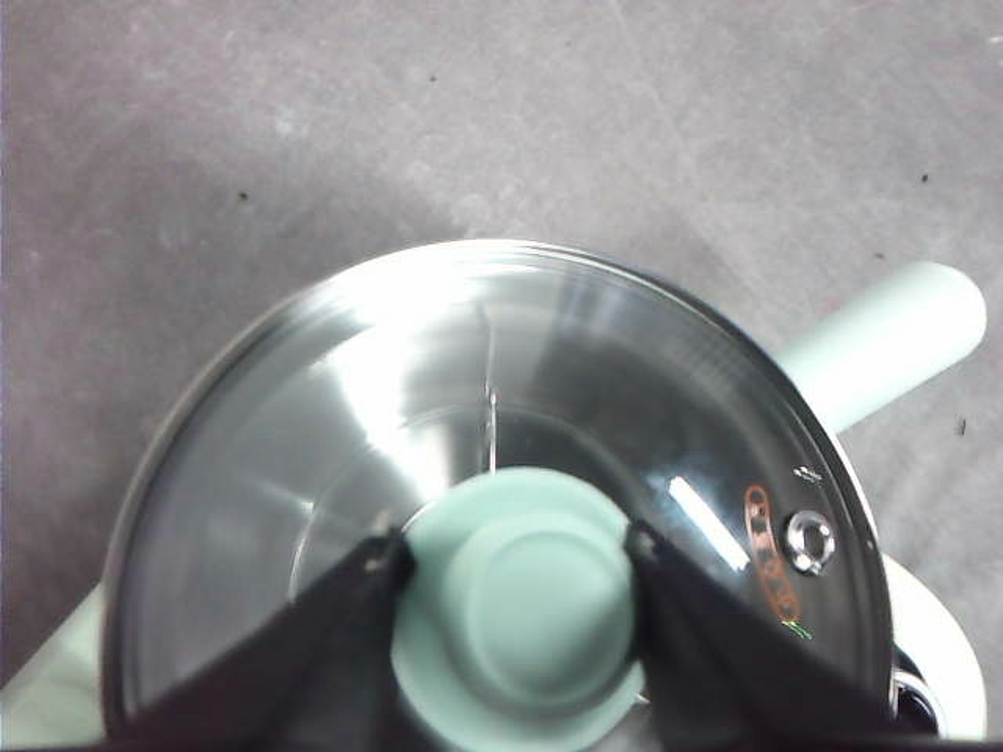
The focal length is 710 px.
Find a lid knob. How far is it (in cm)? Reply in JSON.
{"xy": [525, 592], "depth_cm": 10.5}
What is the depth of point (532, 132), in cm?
33.5
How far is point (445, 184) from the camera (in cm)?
32.4
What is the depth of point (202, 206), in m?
0.308
